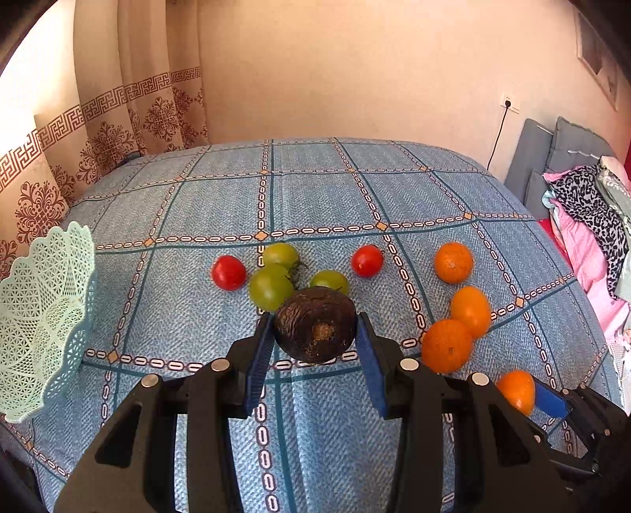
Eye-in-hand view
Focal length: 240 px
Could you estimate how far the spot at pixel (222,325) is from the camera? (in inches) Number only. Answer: 6.8
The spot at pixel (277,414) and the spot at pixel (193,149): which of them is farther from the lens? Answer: spot at pixel (193,149)
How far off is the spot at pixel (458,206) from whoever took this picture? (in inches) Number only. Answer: 11.1
